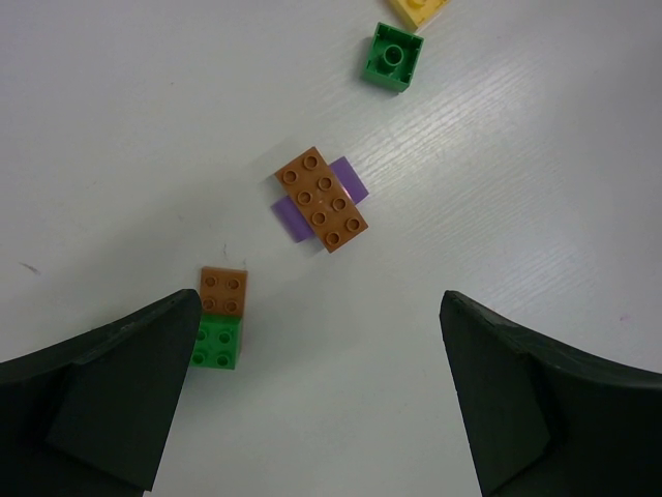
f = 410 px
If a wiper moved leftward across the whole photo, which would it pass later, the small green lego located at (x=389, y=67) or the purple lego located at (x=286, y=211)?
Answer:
The purple lego.
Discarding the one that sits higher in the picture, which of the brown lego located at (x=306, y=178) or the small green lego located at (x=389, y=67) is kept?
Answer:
The brown lego.
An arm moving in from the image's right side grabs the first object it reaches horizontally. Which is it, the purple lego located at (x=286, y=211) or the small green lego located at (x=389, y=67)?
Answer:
The small green lego.
